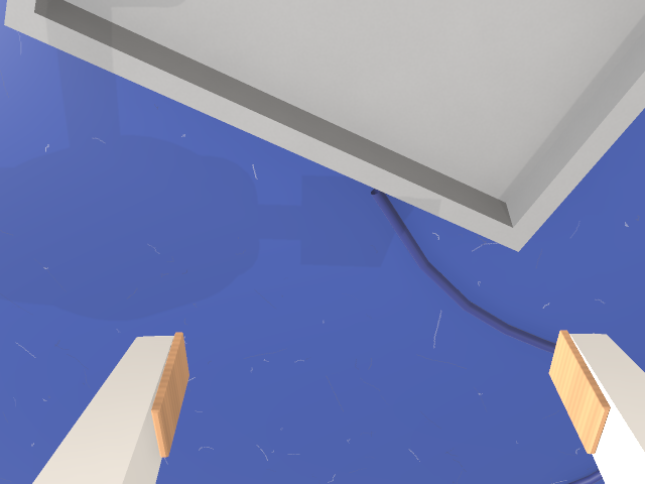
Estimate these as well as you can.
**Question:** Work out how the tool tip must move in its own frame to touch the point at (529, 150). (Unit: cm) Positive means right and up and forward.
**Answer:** (5.2, 0.9, 7.7)

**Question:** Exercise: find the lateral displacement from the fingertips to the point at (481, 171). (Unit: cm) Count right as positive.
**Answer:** 4.0

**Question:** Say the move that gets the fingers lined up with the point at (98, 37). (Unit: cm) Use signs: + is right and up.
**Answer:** (-6.6, 4.2)

